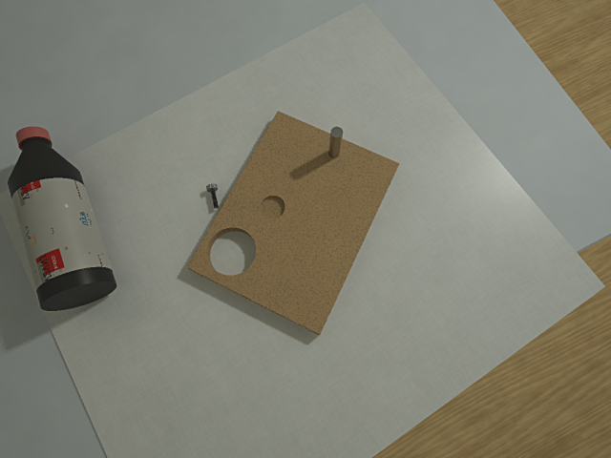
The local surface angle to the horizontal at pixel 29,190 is 4 degrees.
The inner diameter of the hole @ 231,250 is 5 cm.
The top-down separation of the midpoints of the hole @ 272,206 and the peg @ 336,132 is 9 cm.
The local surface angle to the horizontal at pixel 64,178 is 54 degrees.
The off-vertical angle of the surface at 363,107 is 90 degrees.
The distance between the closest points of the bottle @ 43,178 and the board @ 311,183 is 7 cm.
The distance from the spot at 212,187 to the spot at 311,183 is 11 cm.
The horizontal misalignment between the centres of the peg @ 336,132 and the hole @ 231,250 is 15 cm.
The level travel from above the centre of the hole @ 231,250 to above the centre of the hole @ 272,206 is 6 cm.
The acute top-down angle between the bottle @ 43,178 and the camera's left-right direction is 65 degrees.
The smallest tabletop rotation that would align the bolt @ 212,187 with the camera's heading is 15 degrees.
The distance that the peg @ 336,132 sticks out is 5 cm.
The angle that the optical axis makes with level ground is 74 degrees.
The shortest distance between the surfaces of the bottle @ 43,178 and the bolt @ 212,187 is 11 cm.
